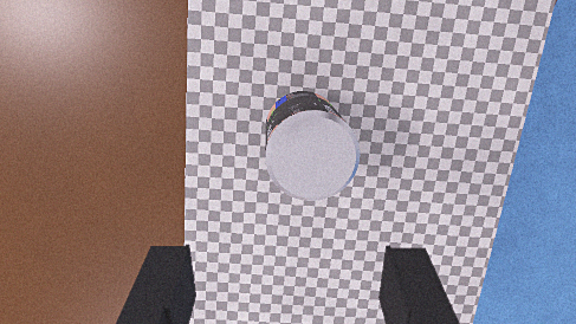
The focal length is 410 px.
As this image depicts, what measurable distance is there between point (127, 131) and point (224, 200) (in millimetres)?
122

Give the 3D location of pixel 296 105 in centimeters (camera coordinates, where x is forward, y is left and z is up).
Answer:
(33.8, -0.7, 4.6)

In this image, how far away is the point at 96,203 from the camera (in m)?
0.438

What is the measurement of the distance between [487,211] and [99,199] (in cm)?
42.3

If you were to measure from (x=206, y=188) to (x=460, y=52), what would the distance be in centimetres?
29.2

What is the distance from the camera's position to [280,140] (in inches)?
12.29

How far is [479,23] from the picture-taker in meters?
0.400

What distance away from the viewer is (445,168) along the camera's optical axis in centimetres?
44.5

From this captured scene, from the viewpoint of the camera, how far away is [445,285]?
0.490m

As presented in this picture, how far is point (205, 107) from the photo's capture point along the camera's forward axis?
1.350ft

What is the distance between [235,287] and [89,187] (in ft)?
0.644

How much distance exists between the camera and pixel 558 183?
1203mm

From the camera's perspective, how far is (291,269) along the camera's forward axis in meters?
0.474

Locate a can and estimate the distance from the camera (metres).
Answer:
(309, 147), 0.315 metres

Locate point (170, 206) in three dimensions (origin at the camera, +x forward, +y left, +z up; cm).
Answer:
(44.3, 12.6, -4.8)
